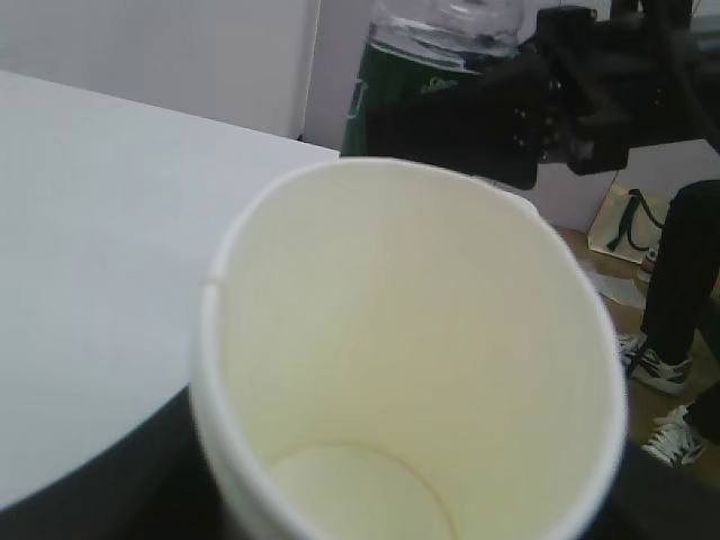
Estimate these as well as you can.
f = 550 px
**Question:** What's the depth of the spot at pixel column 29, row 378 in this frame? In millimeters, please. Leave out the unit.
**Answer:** 261

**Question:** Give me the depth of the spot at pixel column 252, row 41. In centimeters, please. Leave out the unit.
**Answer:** 130.8

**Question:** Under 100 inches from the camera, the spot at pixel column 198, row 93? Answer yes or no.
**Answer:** yes

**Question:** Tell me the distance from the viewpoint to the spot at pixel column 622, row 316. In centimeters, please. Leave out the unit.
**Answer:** 175.3

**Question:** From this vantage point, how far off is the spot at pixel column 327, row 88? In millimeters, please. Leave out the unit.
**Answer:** 2037

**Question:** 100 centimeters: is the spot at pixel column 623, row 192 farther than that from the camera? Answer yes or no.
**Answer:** yes

